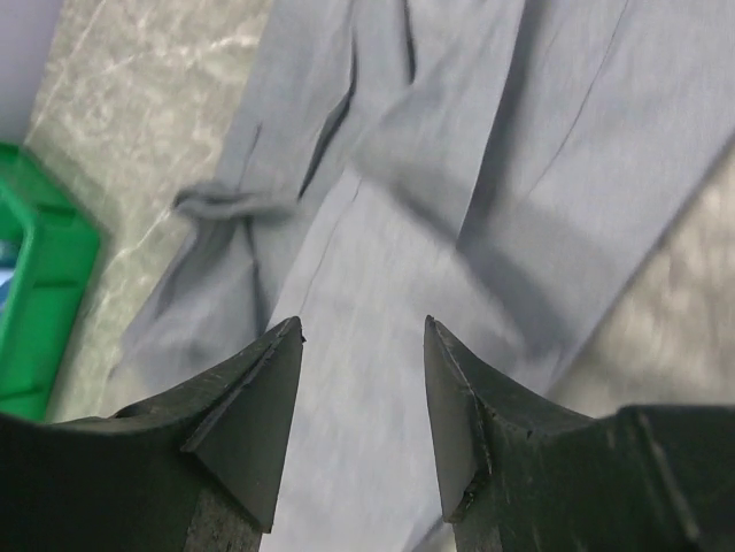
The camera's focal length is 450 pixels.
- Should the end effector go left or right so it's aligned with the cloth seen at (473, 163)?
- right
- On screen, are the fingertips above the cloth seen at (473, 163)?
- no
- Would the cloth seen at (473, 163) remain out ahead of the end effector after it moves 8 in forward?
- no
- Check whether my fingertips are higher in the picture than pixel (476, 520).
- yes
